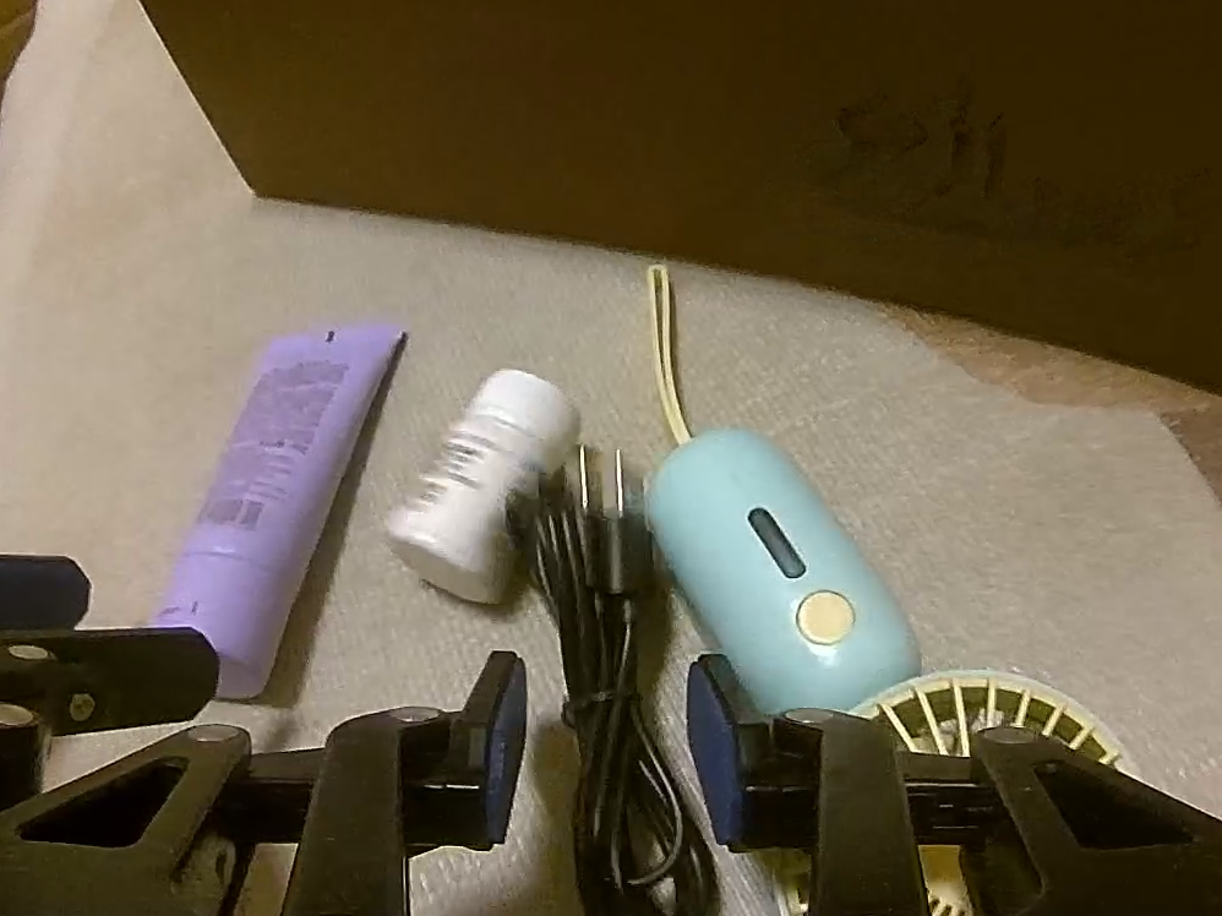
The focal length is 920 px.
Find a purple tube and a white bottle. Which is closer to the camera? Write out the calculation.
Purple tube: at (287, 467), depth ~ 21.1 cm
White bottle: at (481, 486), depth ~ 19.1 cm
Comparison: 19.1 < 21.1
Closer to the camera: white bottle
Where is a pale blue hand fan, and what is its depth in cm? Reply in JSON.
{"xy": [776, 566], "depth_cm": 15.9}
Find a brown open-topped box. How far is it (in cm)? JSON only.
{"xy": [790, 98], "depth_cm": 18.3}
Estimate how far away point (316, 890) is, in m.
0.062
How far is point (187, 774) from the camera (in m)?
0.079
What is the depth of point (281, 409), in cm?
23.0
